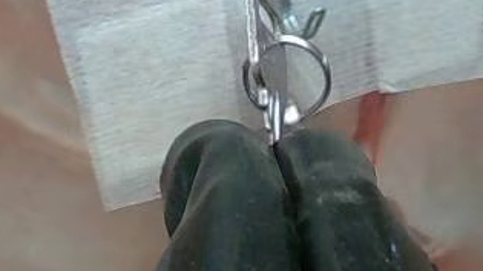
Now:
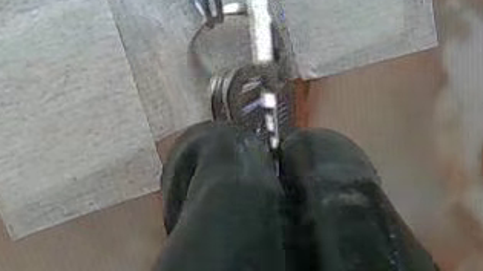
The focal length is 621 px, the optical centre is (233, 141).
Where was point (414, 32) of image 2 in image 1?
out of view
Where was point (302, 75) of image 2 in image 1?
[381, 89]
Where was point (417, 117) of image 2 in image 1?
[478, 138]
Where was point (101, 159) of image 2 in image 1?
hidden
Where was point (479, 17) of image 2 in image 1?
out of view
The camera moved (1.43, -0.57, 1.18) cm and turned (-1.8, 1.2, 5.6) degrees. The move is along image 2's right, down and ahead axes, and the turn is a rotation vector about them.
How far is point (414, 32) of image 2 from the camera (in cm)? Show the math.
Match in image 1: out of view, so can't triangulate
Depth: about 13.1 cm
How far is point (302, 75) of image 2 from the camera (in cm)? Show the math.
Match in image 1: (381, 89)
Lens distortion: small
Corrected for the turn = (381, 89) rotated by (1.8, -1.2, -5.6) degrees = (361, 56)
Disparity in x = 361 - 302 = 59 px
Pixels from centre = 361 - 233 = 128 px
Depth = (focal length * move right - pixels from centre * move ahead) / disparity = (621 * 1.43 - 128 * 1.18) / 59 = (888.03 - 151.04) / 59 = 736.99 / 59 = 12.5 cm
